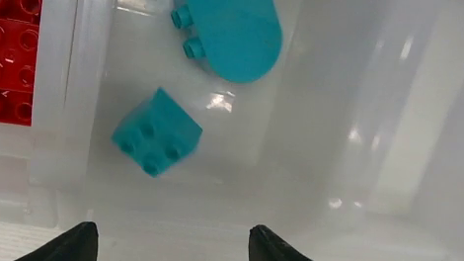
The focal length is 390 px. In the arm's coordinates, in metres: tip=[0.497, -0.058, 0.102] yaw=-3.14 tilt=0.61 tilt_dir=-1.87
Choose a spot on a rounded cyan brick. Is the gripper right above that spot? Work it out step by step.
Rounded cyan brick: at (233, 10)
Going straight down, the gripper lands at: (147, 177)
Offset right in the picture ≈ 0.036 m
Offset up in the picture ≈ 0.085 m
Picture right, in the arm's axes = (cos(yaw), sin(yaw)) = (cos(-3.14), sin(-3.14)) = (-1.000, -0.002)
Picture up, in the arm's axes = (-sin(yaw), cos(yaw)) = (0.002, -1.000)
Move = offset right × picture right + offset up × picture up = 0.036 × (-1.000, -0.002) + 0.085 × (0.002, -1.000) = (-0.036, -0.085) m
Goal = tip + move = (0.497, -0.058) + (-0.036, -0.085) = (0.461, -0.143) m
Distance to move = √((-0.036)² + (-0.085)²) = 0.092 m
Lined up (within 0.02 m)? 0.092 ≥ 0.02, so no
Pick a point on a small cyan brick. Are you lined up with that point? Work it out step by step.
Small cyan brick: at (157, 130)
Going straight down, the gripper lands at: (147, 177)
Offset right in the picture ≈ 0.002 m
Offset up in the picture ≈ 0.031 m
Picture right, in the arm's axes = (cos(yaw), sin(yaw)) = (cos(-3.14), sin(-3.14)) = (-1.000, -0.002)
Picture up, in the arm's axes = (-sin(yaw), cos(yaw)) = (0.002, -1.000)
Move = offset right × picture right + offset up × picture up = 0.002 × (-1.000, -0.002) + 0.031 × (0.002, -1.000) = (-0.002, -0.031) m
Goal = tip + move = (0.497, -0.058) + (-0.002, -0.031) = (0.495, -0.089) m
Distance to move = √((-0.002)² + (-0.031)²) = 0.031 m
Lined up (within 0.02 m)? 0.031 ≥ 0.02, so no
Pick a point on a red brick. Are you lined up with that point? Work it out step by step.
Red brick: at (6, 48)
Going straight down, the gripper lands at: (147, 177)
Offset right in the picture ≈ -0.064 m
Offset up in the picture ≈ 0.068 m
Picture right, in the arm's axes = (cos(yaw), sin(yaw)) = (cos(-3.14), sin(-3.14)) = (-1.000, -0.002)
Picture up, in the arm's axes = (-sin(yaw), cos(yaw)) = (0.002, -1.000)
Move = offset right × picture right + offset up × picture up = -0.064 × (-1.000, -0.002) + 0.068 × (0.002, -1.000) = (0.064, -0.068) m
Goal = tip + move = (0.497, -0.058) + (0.064, -0.068) = (0.561, -0.126) m
Distance to move = √(0.064² + (-0.068)²) = 0.093 m
Lined up (within 0.02 m)? 0.093 ≥ 0.02, so no
